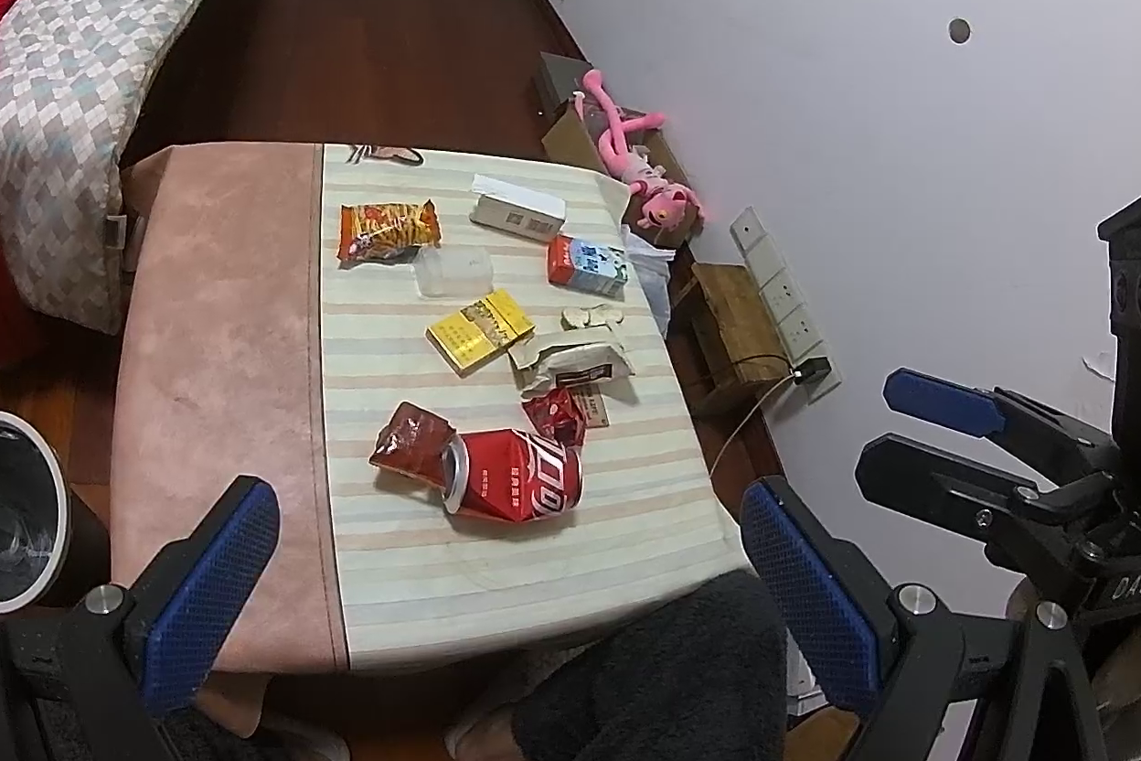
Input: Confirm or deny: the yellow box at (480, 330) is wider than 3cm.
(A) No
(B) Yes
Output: B
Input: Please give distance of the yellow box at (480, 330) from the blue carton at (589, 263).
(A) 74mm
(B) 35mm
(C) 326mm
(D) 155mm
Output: D
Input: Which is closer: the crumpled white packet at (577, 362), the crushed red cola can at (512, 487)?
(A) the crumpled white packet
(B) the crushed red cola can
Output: B
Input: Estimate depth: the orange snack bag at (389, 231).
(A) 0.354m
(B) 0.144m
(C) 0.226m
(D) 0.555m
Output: D
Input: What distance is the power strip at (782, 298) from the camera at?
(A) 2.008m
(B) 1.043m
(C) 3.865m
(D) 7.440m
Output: B
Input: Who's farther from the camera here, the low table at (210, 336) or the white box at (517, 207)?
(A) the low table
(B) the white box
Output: B
